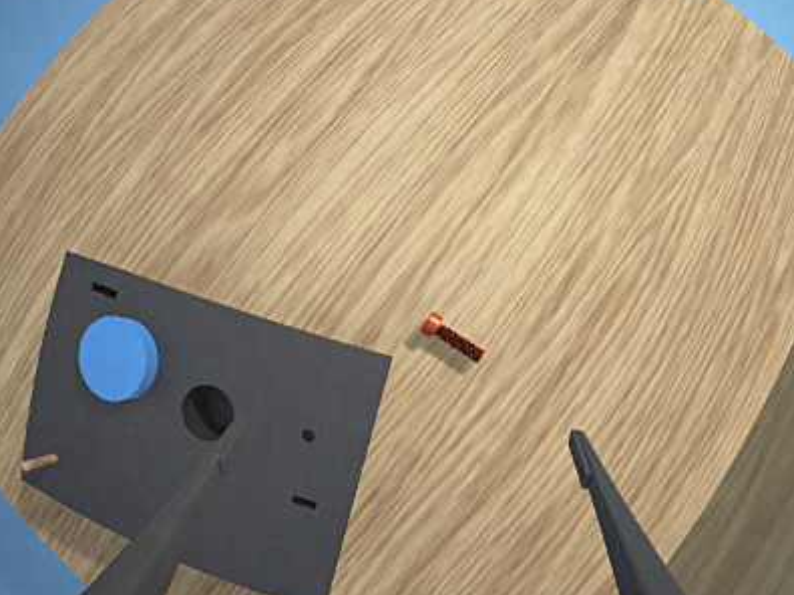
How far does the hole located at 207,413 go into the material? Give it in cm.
3.9 centimeters
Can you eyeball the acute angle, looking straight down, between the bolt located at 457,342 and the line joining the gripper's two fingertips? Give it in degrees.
32 deg
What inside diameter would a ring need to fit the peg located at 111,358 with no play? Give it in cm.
4.3 centimeters
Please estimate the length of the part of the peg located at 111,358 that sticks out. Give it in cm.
1.4 centimeters
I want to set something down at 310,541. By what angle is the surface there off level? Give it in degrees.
0 deg
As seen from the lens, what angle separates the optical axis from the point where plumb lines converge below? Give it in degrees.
6 deg
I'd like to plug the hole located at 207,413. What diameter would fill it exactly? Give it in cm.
2.9 centimeters
